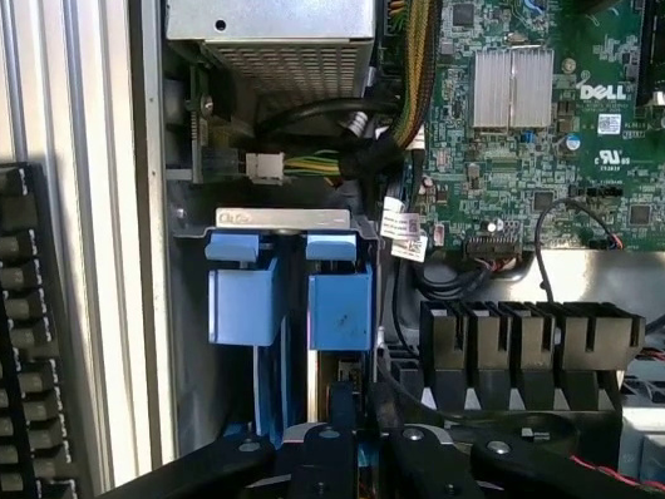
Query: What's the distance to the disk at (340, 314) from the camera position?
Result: About 16.9 cm
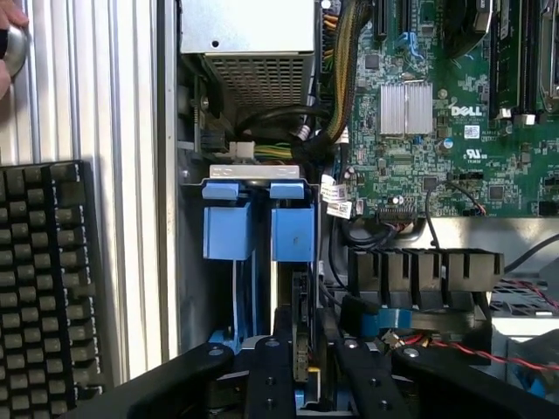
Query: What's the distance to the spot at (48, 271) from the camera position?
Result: About 30.9 cm
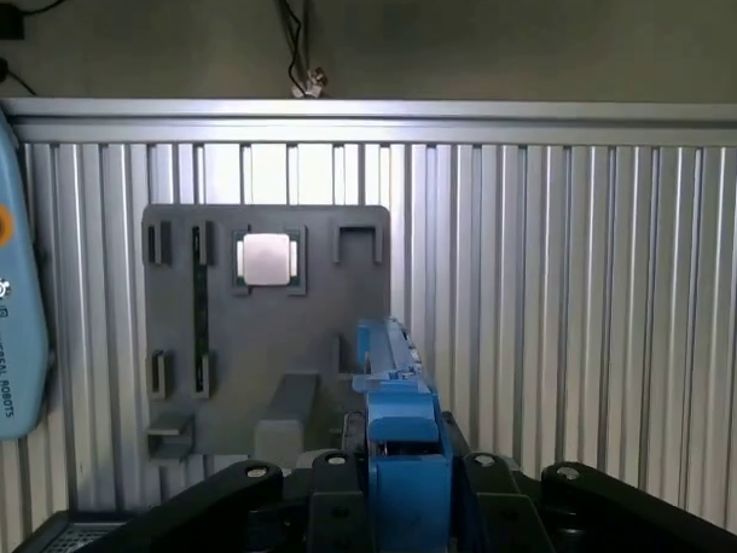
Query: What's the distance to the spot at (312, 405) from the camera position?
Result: About 32.2 cm
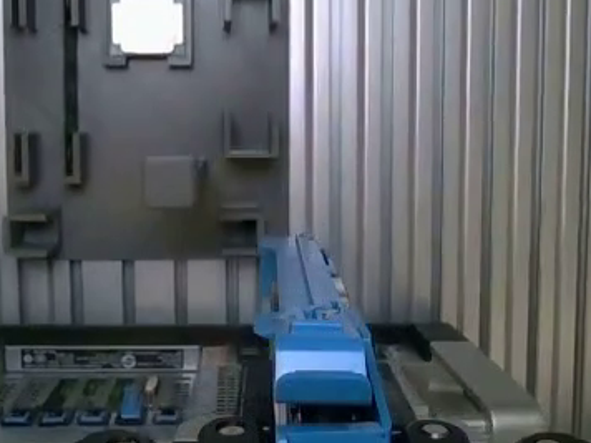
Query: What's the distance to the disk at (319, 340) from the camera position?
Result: About 13.0 cm
